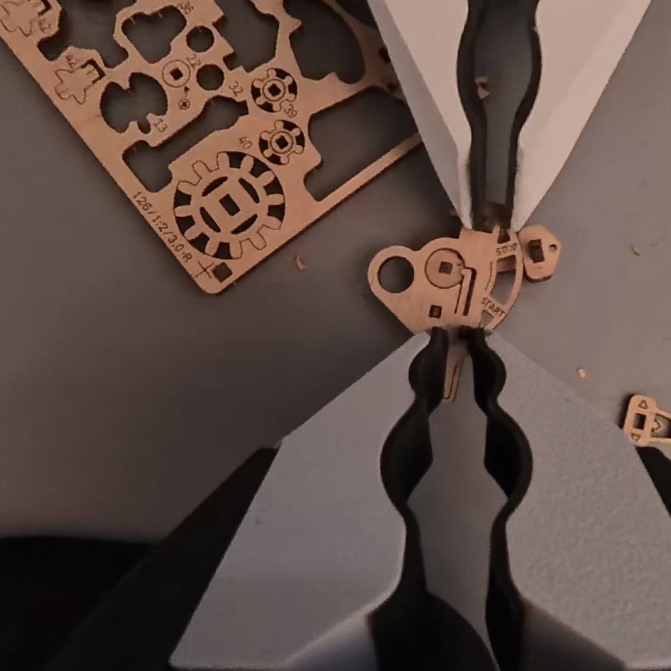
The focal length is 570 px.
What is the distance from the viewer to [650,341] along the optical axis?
0.491ft

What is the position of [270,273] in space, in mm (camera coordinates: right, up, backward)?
(-16, 17, -177)

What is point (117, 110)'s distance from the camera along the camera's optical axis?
0.192 m

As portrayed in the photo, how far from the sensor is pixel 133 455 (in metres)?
0.179

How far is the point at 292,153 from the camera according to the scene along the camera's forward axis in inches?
6.92

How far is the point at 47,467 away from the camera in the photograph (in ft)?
0.605

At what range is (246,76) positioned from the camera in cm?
18.0

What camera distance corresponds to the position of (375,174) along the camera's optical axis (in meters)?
0.170

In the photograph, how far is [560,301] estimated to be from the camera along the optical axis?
0.515 ft

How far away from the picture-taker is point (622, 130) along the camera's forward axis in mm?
159
